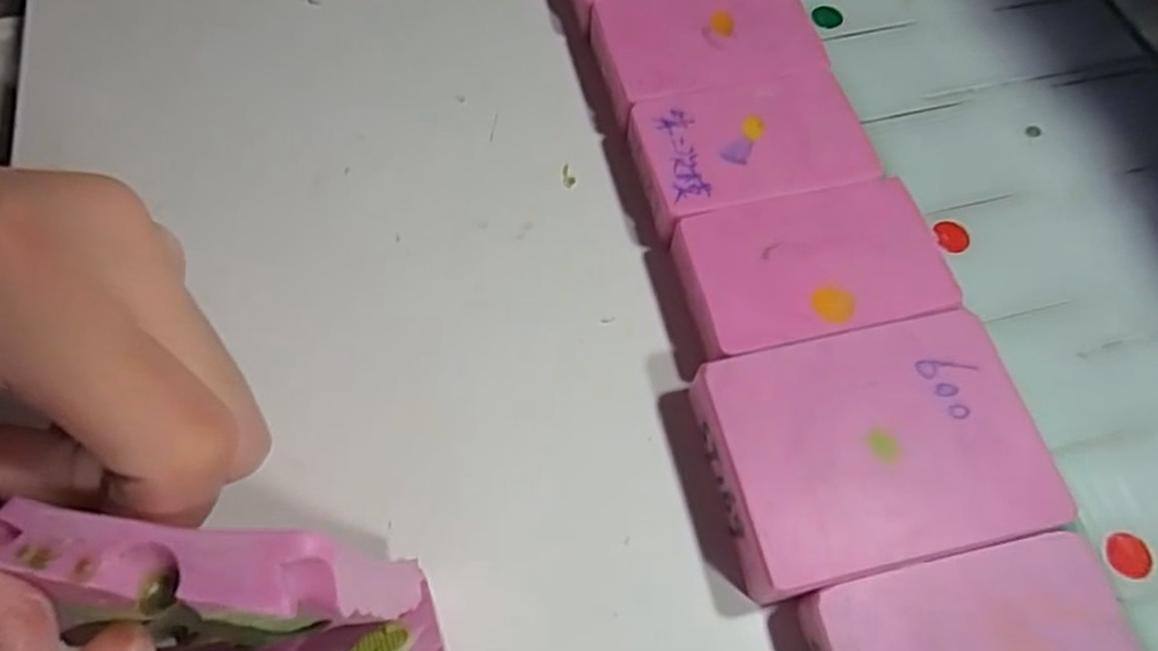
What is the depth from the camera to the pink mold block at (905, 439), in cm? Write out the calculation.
Edges: (719, 488), (1026, 408)
Actual size across the line of sight: about 7.9 cm
Size in pixels = sqrt((1026 - 719)^2 + (488 - 408)^2) = 317 px
Focal length: about 740 px
Distance = focal length * actual size / size in pixels = 740 * 7.9 / 317 = 18.4 cm
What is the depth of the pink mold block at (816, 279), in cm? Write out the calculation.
Edges: (684, 291), (935, 238)
Actual size across the line of sight: about 7.2 cm
Size in pixels = sqrt((935 - 684)^2 + (291 - 238)^2) = 257 px
Distance = focal length * actual size / size in pixels = 740 * 7.2 / 257 = 20.7 cm
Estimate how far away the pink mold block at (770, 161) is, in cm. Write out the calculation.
Edges: (638, 173), (853, 110)
Actual size across the line of sight: about 6.8 cm
Size in pixels = sqrt((853 - 638)^2 + (173 - 110)^2) = 224 px
Distance = focal length * actual size / size in pixels = 740 * 6.8 / 224 = 22.5 cm
